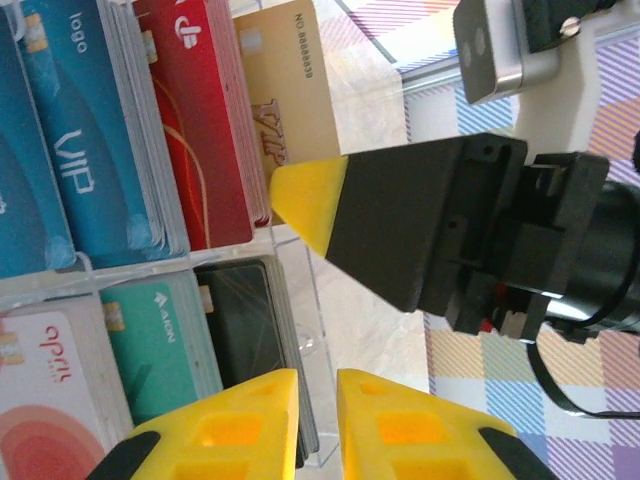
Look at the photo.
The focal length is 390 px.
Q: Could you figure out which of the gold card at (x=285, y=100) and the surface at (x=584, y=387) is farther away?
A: The surface at (x=584, y=387).
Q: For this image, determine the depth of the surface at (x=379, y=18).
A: Around 54.1 centimetres.
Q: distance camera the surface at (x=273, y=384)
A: Around 8.0 centimetres.
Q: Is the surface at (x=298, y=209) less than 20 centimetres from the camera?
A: Yes.
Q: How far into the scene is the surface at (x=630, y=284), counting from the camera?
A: Around 13.4 centimetres.
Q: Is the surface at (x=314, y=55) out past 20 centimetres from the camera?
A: No.
